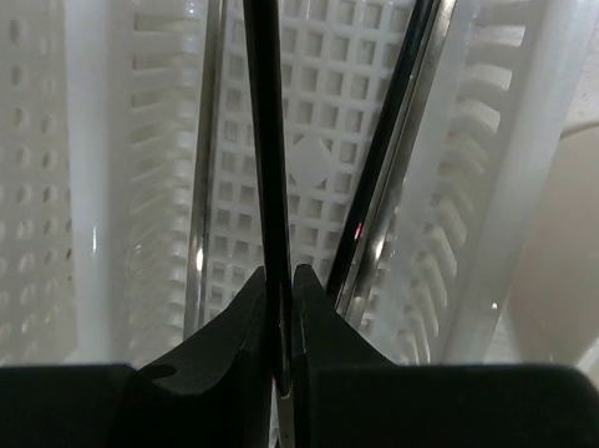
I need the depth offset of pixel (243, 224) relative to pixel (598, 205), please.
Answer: About 70 mm further away.
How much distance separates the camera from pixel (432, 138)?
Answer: Roughly 140 mm from the viewpoint.
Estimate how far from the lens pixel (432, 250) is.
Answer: I'd estimate 151 mm.
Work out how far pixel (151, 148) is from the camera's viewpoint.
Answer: It's about 145 mm away.
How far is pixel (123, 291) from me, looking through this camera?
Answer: 145 mm, roughly.
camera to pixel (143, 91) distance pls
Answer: That's 137 mm.
